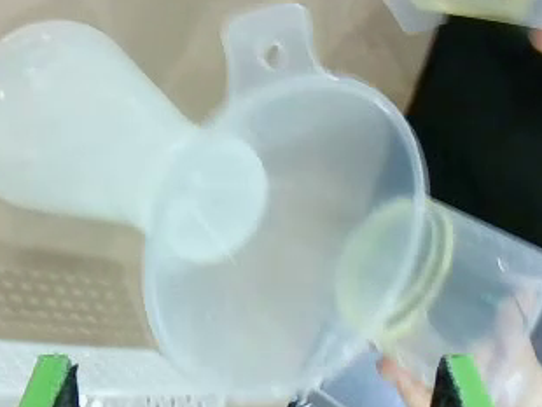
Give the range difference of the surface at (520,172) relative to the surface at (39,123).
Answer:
162 millimeters
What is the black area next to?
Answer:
The black area is next to a clear container on the right side.
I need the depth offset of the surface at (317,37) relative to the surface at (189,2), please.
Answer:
76 millimeters
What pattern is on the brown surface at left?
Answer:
It has rows of small, light dots or bumps.
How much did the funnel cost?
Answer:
Can't tell from the photo.
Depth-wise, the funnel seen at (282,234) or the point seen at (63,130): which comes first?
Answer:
The funnel
